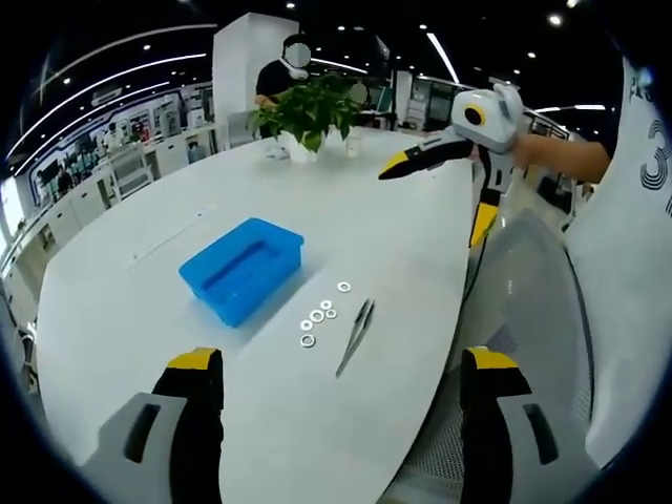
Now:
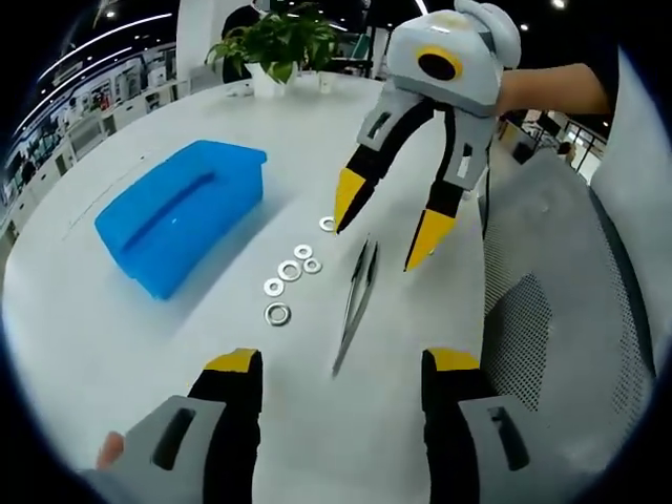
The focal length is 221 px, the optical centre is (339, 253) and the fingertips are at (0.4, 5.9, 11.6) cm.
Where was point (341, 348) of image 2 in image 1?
[343, 361]
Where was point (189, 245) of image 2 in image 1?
[254, 296]
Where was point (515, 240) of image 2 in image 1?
[496, 292]
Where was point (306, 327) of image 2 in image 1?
[324, 348]
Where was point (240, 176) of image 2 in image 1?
[286, 253]
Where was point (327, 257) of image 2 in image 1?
[341, 309]
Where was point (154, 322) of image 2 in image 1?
[226, 341]
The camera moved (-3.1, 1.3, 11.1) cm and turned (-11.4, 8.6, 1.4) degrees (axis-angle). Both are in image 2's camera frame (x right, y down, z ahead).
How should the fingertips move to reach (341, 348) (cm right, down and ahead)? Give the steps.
Same point in image 1: (343, 361)
Lens distortion: too large to triangulate
Depth ≈ 14.1 cm
Right of the camera ≈ 0.2 cm
Down from the camera ≈ 6.5 cm
Offset = (right, down, depth) - fingertips = (0.2, 6.5, 14.1) - (0.4, 5.9, 11.6) = (-0.2, 0.6, 2.5) cm
Between the fingers? no
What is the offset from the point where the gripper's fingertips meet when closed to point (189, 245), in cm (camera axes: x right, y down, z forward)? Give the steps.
Same point in image 1: (254, 296)
Lens distortion: too large to triangulate
Depth ≈ 14.8 cm
Right of the camera ≈ -12.0 cm
Down from the camera ≈ -0.6 cm
Offset = (right, down, depth) - fingertips = (-12.0, -0.6, 14.8) - (0.4, 5.9, 11.6) = (-12.4, -6.5, 3.2) cm
Between the fingers? no
